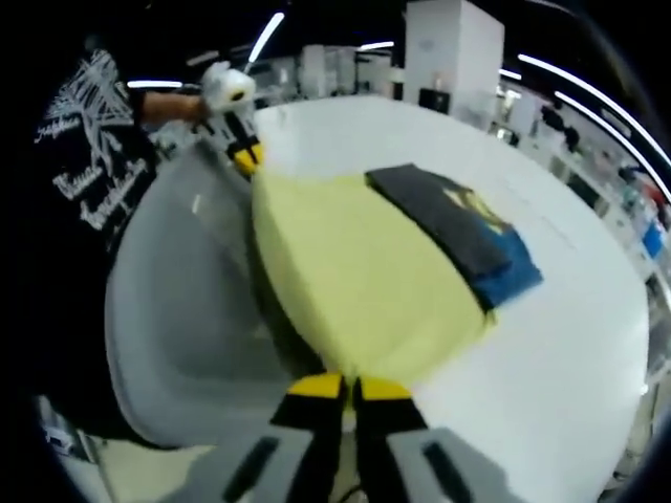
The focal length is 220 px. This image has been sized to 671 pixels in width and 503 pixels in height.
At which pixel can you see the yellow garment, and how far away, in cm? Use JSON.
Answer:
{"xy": [351, 278], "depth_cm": 18.1}

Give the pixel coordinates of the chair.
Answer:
(184, 314)

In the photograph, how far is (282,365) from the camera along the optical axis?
0.184m

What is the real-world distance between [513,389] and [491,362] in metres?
0.045

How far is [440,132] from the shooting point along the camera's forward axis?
701 mm

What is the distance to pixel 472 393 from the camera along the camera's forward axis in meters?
0.163

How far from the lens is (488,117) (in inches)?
66.24

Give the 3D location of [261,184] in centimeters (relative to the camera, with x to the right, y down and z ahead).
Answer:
(-10.3, -10.6, 24.7)

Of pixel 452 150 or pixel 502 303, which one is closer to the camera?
pixel 502 303

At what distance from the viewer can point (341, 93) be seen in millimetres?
4222

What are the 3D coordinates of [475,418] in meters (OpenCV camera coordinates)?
(0.124, 0.141, 0.147)

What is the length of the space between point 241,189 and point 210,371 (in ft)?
1.043

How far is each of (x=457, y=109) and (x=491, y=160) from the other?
2.272 m

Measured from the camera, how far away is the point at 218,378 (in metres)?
0.168

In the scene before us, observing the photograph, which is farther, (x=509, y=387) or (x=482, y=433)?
(x=509, y=387)

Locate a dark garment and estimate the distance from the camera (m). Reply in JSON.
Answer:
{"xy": [456, 231], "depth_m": 0.297}

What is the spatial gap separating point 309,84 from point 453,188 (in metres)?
5.699

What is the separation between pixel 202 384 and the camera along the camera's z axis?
160 millimetres

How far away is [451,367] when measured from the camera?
183 mm

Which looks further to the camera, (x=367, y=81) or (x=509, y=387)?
(x=367, y=81)
